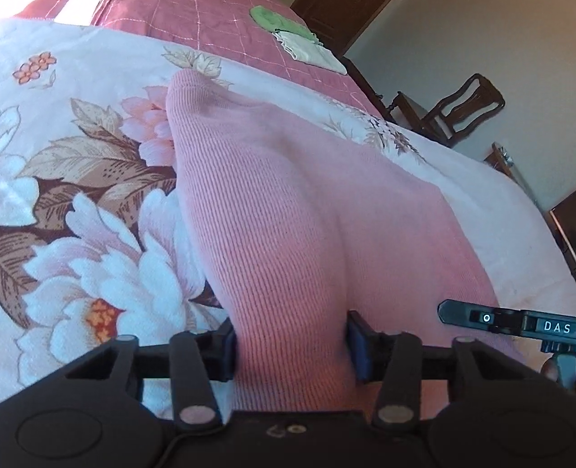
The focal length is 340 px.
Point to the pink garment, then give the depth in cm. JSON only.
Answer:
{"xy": [287, 221], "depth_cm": 13.4}

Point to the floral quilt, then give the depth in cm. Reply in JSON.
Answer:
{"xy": [34, 185], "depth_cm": 12.8}

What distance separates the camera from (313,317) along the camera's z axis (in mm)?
116

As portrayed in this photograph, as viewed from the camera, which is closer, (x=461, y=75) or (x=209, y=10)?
(x=209, y=10)

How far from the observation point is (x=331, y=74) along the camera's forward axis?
116.6cm

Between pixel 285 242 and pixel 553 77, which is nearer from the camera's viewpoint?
pixel 285 242

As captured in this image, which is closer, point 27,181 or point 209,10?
point 27,181

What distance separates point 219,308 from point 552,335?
212mm

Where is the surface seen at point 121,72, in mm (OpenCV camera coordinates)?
(-120, -115, 200)

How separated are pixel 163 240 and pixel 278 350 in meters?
0.08

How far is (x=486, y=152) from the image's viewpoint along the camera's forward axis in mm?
2081

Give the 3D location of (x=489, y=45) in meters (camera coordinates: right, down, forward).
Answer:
(1.548, -1.478, 1.975)

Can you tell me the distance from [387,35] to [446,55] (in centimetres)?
76.5

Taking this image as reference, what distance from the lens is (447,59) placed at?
231.1 centimetres

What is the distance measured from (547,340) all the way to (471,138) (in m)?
2.48

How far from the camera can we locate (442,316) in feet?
0.63

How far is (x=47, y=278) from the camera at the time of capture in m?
0.12

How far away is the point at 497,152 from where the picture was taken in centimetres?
171.2

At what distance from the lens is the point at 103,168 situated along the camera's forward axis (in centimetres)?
15.6
